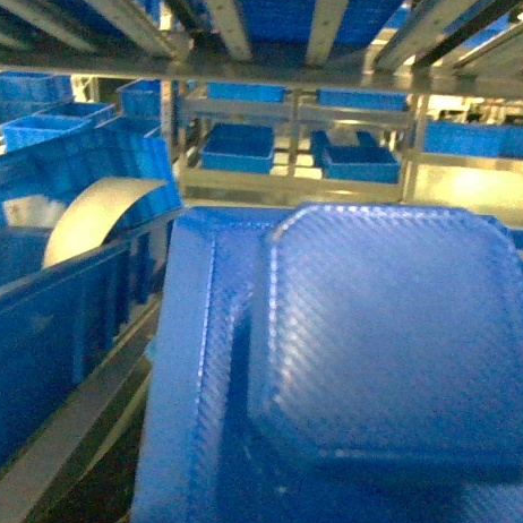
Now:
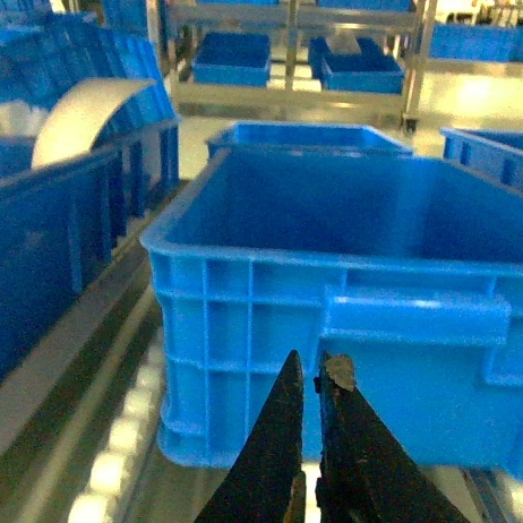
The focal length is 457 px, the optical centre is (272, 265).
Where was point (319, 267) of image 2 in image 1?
hidden
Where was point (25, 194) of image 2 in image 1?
[38, 292]
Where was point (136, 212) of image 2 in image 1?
[139, 297]
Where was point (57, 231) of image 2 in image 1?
[64, 324]
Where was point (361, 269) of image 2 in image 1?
hidden
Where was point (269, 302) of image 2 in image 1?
hidden
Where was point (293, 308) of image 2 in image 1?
hidden
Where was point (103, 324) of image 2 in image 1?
[101, 418]
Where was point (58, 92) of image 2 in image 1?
[76, 188]
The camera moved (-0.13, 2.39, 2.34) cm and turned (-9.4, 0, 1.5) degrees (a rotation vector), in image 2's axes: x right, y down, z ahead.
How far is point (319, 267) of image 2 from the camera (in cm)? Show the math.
In image 1: hidden, so can't triangulate
Depth by eye ≈ 25.0 cm
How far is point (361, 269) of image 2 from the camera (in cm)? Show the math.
In image 1: hidden, so can't triangulate
Depth by eye ≈ 24.9 cm
